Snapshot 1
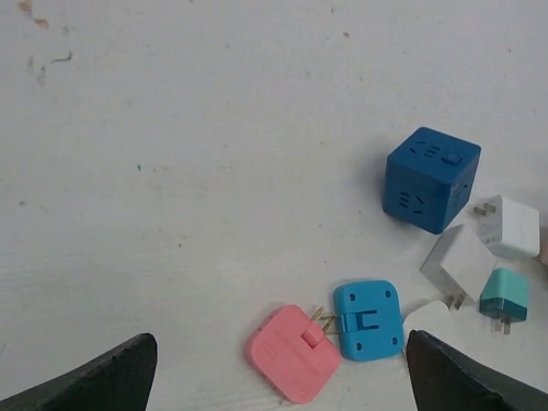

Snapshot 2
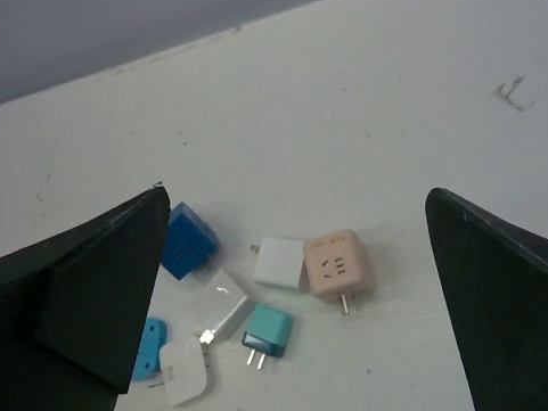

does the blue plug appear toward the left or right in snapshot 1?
Right.

